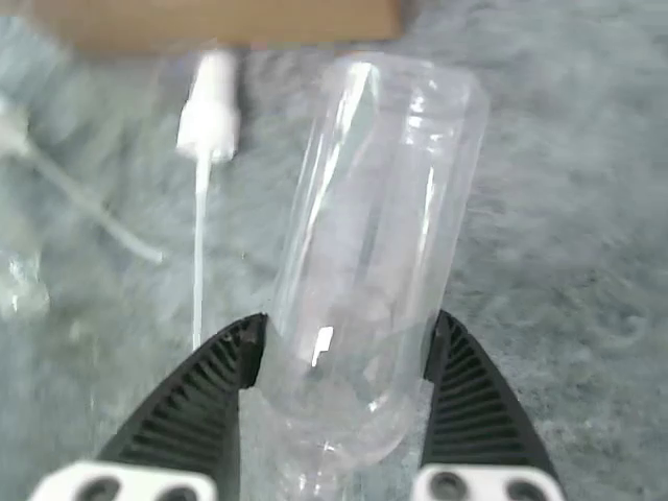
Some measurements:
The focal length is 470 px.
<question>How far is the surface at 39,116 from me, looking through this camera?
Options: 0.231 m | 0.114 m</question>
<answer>0.231 m</answer>
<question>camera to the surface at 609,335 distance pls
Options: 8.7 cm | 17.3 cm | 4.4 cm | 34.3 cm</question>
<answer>17.3 cm</answer>
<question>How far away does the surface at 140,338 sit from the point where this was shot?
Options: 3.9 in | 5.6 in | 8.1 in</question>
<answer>8.1 in</answer>
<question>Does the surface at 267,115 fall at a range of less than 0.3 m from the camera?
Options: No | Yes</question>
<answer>Yes</answer>
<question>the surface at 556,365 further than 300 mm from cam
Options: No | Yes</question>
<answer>No</answer>
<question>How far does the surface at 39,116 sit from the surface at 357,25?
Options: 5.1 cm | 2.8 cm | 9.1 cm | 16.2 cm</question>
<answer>16.2 cm</answer>
